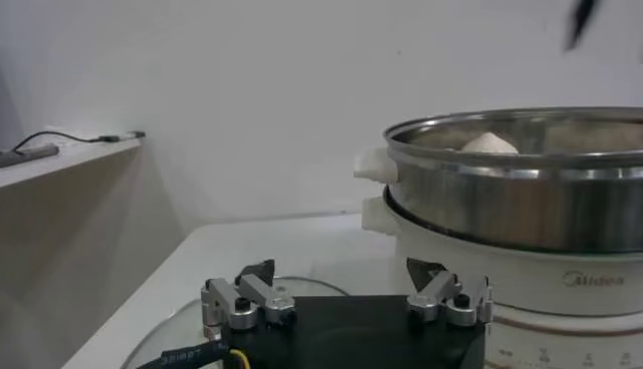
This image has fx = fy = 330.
The z-distance from the camera to the point at column 311, row 164 is 70 cm.
In the real scene, the point at column 311, row 164 and the point at column 200, row 318 are separated by 38 cm, point to point.
Weighing the point at column 200, row 318 against the point at column 617, row 161 for camera distance, the nearer is the point at column 617, row 161.
Comparing how far the point at column 74, row 263 and the point at column 225, row 33 are from the camera, the nearer is the point at column 225, row 33.
The distance from the camera to the point at column 207, row 95 comes out to 67 cm.
The point at column 617, row 161 and the point at column 207, row 95 sit about 65 cm from each other.
The point at column 119, row 193 sits 74 cm from the camera.
